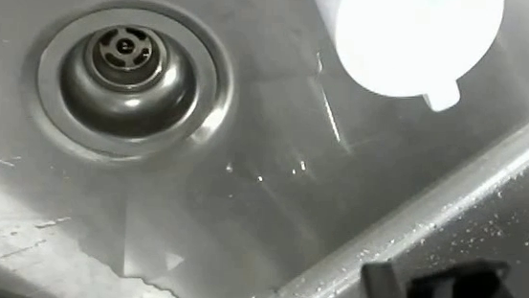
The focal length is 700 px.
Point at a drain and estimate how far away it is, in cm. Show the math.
Position in the image: (133, 90)
Opposite edges: (43, 109), (219, 52)
Apparent size = sqrt((219 - 43)^2 + (109 - 52)^2) = 185 px
Actual size: about 11.7 cm
Depth = focal length * actual size / apparent size = 700 * 11.7 / 185 = 44.3 cm
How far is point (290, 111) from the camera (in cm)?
48.4
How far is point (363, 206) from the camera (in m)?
0.559
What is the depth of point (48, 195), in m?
0.492
